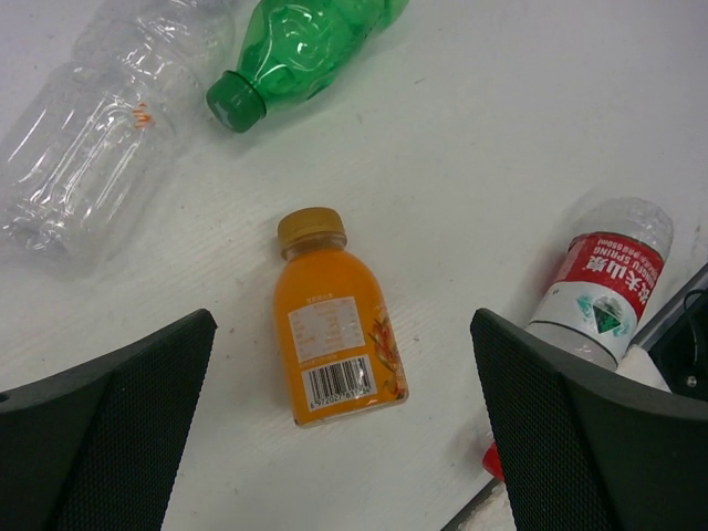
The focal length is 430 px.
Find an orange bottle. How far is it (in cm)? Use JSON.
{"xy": [333, 323], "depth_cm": 21.5}
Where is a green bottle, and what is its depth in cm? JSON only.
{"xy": [299, 43], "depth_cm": 24.6}
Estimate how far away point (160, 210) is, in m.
0.255
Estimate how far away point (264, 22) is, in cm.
24.1
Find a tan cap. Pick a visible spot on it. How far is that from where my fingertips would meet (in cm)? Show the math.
Where the fingertips would meet: at (337, 340), depth ≈ 14.8 cm
Tan cap: at (318, 220), depth ≈ 24.7 cm
Forward = object depth − fingertip depth = 24.7 − 14.8 = 9.9 cm
Right of the fingertips ≈ -1.6 cm
Down from the fingertips ≈ -5.2 cm
Distance = √(forward² + right² + down²) = √(9.9² + (-1.6)² + (-5.2)²) = 11.3 cm
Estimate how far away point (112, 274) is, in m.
0.242
